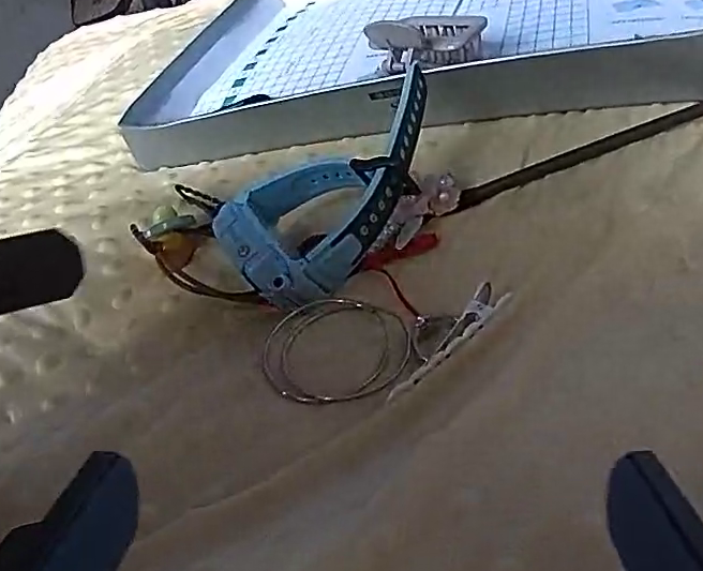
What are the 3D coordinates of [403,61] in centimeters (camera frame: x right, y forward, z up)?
(2.5, 30.7, 10.9)

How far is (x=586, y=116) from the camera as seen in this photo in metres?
0.267

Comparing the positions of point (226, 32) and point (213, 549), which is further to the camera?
point (226, 32)

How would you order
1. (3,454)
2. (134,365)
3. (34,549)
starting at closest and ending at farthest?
(34,549)
(3,454)
(134,365)

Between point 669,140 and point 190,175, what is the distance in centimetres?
24.7

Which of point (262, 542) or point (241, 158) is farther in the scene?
point (241, 158)

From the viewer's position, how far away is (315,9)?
479 mm

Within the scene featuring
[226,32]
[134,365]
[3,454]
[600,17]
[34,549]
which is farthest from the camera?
[226,32]

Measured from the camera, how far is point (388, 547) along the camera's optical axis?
155 mm

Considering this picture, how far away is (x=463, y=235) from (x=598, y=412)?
0.100 metres

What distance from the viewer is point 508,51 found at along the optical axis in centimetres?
32.9

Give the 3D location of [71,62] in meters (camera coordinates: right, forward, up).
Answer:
(-0.326, 0.686, 0.258)

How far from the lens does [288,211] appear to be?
278 mm

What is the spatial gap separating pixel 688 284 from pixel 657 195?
0.150 feet

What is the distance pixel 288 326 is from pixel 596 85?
0.163 m

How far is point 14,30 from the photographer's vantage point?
2.049 m

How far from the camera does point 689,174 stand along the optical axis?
0.729 ft

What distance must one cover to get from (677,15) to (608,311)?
21.0 cm

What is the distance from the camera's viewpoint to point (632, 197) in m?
0.227

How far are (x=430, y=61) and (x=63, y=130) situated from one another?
11.45 inches

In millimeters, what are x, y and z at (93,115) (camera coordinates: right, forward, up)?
(-191, 450, 125)

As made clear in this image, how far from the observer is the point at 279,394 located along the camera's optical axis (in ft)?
0.716

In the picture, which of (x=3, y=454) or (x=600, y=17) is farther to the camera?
(x=600, y=17)
